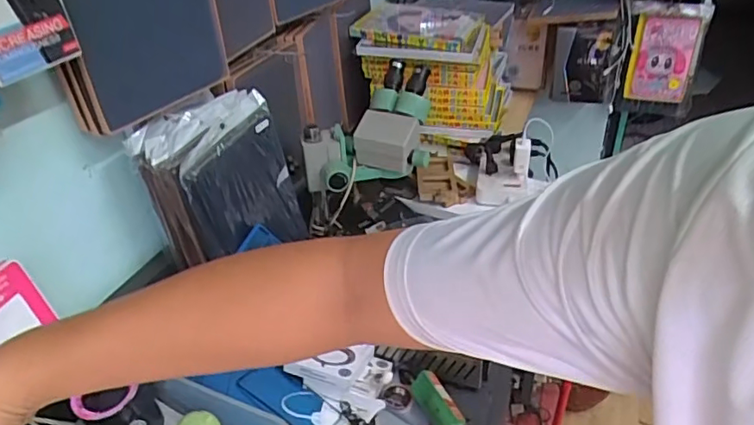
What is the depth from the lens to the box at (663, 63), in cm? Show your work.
Edge pixels: (673, 15), (653, 102)
Physical size across the view ≈ 22.6 cm
Apparent size = √((673 − 653)² + (102 − 15)²) = 89 px
Focal length ≈ 550 px
Depth = focal length × physical size ÷ apparent size = 550 × 22.6 ÷ 89 = 139.7 cm
